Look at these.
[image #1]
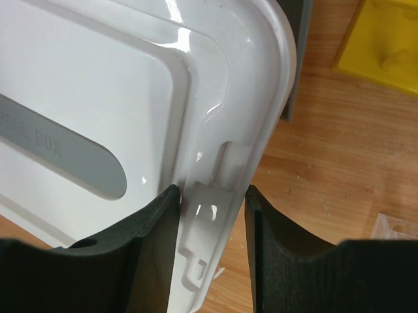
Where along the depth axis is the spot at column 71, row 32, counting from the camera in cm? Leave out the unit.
14.0
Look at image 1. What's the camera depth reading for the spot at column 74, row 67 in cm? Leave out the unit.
14.7
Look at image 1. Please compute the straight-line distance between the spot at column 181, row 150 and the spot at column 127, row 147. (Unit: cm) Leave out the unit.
3.1
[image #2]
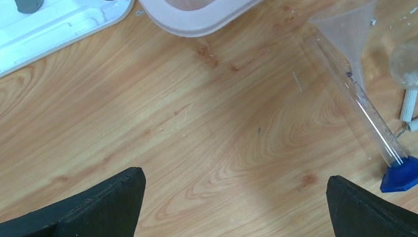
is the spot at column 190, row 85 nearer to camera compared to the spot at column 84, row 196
Nope
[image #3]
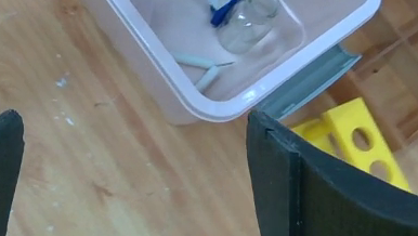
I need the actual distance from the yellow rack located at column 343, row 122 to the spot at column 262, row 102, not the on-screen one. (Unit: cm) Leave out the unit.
9.0
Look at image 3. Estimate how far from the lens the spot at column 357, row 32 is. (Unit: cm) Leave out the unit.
56.8
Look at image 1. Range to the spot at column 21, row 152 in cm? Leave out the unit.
19.3
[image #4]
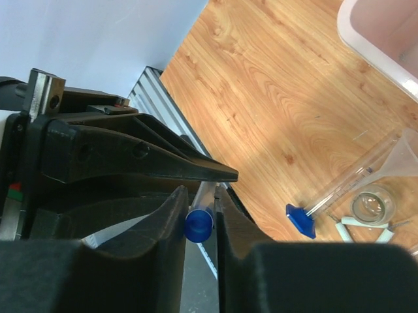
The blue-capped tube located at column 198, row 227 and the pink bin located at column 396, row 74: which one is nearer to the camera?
blue-capped tube
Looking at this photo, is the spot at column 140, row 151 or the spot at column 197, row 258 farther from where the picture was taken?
spot at column 197, row 258
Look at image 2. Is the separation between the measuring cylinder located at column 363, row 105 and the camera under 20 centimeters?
Nope
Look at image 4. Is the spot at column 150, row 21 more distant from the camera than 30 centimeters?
Yep
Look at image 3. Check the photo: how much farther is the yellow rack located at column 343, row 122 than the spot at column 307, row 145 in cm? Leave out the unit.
31.9
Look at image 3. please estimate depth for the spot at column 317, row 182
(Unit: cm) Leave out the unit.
9.2
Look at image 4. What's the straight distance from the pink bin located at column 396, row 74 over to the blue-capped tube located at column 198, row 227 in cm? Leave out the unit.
21.2
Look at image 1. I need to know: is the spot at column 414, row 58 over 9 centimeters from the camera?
Yep
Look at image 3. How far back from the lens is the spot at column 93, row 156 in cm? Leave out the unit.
45.0
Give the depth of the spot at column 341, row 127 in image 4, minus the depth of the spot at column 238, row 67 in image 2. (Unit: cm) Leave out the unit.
5.6
